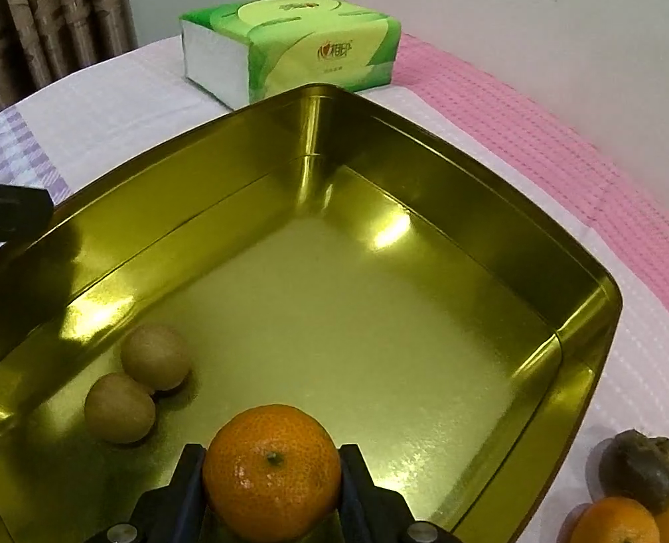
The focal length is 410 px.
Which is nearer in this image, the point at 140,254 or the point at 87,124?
the point at 140,254

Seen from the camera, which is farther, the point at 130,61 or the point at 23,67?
the point at 23,67

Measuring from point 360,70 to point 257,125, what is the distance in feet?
0.460

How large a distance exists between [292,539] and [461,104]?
33.3cm

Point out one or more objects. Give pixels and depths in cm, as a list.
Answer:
- mandarin (271, 474): 8.9 cm
- gold tray (585, 327): 15.6 cm

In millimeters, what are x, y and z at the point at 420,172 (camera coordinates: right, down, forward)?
(42, -49, 193)

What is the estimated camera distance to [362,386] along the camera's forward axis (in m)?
0.151

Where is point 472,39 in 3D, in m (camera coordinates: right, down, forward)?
(0.153, -0.253, 0.370)

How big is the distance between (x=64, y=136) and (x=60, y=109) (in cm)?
5.6

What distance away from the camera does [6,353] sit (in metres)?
0.132

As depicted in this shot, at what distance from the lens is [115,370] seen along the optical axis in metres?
0.139

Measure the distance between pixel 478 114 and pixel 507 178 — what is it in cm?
8.6

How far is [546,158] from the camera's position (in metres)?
0.288

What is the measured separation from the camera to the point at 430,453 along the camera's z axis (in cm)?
13.8

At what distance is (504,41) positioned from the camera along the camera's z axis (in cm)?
34.6

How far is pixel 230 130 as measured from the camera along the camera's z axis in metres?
0.174

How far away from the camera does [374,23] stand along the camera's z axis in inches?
10.32

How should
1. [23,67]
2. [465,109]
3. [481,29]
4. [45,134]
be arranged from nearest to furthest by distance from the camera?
[45,134], [465,109], [481,29], [23,67]
